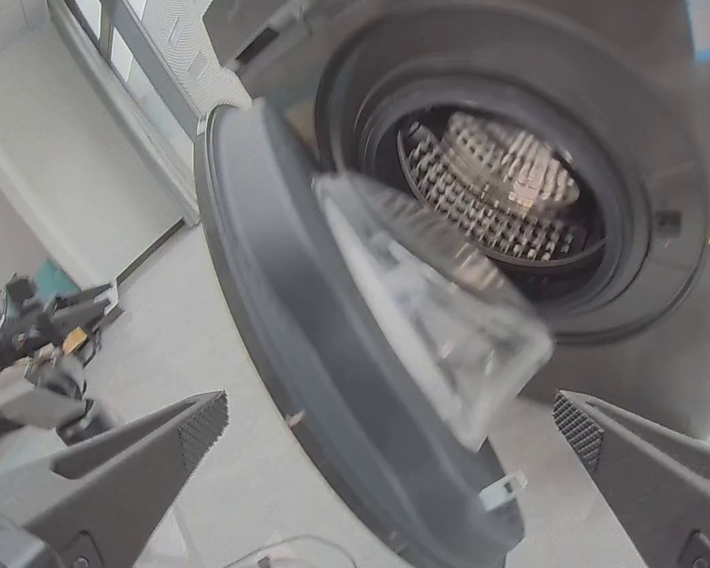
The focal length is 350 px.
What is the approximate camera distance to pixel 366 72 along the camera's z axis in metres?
0.297

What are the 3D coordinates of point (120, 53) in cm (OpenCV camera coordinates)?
(-210.9, -190.0, 233.0)

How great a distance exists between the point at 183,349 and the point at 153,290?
1.378 meters

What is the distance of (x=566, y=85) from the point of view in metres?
0.194

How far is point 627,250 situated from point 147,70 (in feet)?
9.226

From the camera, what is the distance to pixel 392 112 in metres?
0.320

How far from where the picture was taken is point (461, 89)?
0.252 metres

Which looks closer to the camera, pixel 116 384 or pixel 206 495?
pixel 206 495

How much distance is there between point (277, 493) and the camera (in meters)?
0.812

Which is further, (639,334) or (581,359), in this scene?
(581,359)

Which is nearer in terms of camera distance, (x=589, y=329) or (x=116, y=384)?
(x=589, y=329)

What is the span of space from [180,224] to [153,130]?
40.01 inches

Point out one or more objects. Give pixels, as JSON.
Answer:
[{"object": "door", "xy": [352, 337]}]

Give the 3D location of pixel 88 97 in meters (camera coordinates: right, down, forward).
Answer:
(-2.701, -1.711, 2.695)

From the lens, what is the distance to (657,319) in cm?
29.3

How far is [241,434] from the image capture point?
3.372 ft

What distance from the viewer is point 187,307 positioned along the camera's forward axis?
203.6cm

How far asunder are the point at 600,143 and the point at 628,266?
135 millimetres
